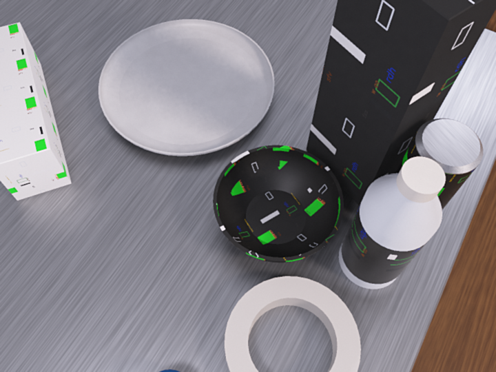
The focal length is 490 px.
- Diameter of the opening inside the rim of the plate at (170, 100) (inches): 7.8 inches
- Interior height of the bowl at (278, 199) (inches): 1.4 inches
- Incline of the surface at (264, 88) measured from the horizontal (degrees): 21 degrees
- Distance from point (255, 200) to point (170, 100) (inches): 6.3 inches
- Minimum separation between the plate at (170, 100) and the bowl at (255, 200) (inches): 1.4 inches
